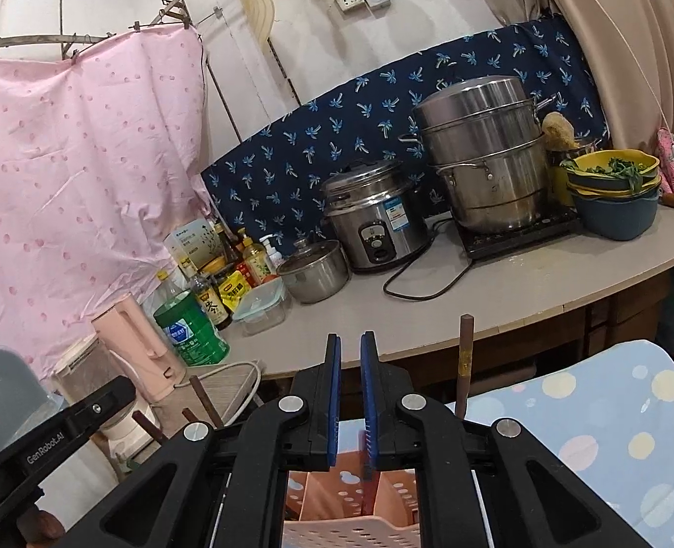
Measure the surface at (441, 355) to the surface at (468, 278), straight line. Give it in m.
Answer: 0.174m
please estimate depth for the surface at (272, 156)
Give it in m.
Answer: 1.006m, roughly.
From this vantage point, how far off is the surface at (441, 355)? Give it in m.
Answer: It's about 0.514m away.
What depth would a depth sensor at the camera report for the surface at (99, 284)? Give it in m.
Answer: Around 0.640m.
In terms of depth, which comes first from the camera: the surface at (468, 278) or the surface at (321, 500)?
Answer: Should be the surface at (321, 500).
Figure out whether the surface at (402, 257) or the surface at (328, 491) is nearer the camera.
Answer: Going with the surface at (328, 491).
